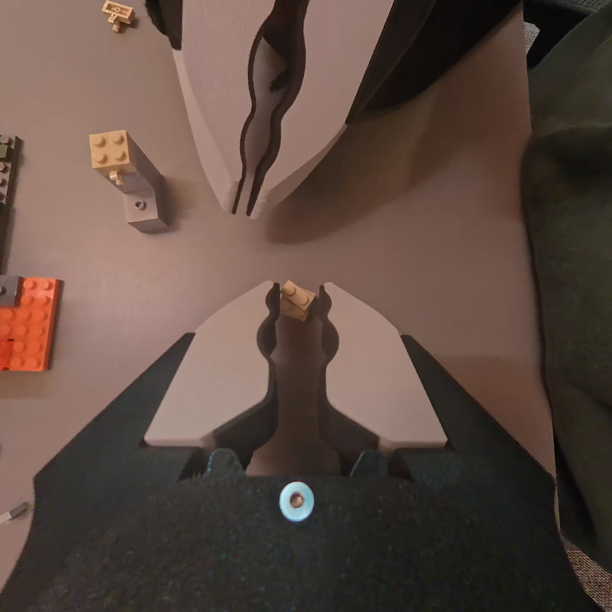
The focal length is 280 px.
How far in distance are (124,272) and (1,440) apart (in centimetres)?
10.3

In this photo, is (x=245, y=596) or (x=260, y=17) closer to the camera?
(x=245, y=596)

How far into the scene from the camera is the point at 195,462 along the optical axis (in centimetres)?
6.1

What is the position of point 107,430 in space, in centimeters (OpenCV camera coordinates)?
(-4.4, 2.8, 6.2)

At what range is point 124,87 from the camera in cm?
16.6

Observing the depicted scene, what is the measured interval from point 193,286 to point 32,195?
0.343 ft

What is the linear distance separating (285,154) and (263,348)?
0.08m

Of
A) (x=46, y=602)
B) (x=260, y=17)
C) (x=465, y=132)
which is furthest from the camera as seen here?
(x=465, y=132)

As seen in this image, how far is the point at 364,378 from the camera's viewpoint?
7.9 cm

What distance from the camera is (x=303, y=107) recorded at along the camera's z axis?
0.10m

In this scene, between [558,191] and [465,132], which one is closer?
[558,191]

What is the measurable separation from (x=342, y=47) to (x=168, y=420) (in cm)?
12.7

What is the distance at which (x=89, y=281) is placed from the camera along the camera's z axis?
0.15m

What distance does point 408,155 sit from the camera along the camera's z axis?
171mm

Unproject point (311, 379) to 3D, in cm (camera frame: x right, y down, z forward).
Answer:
(0.3, 4.0, 15.3)

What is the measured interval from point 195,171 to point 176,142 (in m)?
0.02

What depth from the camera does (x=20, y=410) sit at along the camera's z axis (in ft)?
0.47

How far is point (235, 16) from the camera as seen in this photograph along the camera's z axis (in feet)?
0.28

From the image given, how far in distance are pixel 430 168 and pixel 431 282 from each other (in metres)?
0.07

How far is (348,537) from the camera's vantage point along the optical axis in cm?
4.5

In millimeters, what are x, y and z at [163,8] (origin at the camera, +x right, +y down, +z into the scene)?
(-41, -86, 81)

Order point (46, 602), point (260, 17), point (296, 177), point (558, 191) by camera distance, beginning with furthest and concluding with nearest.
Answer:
point (558, 191), point (296, 177), point (260, 17), point (46, 602)
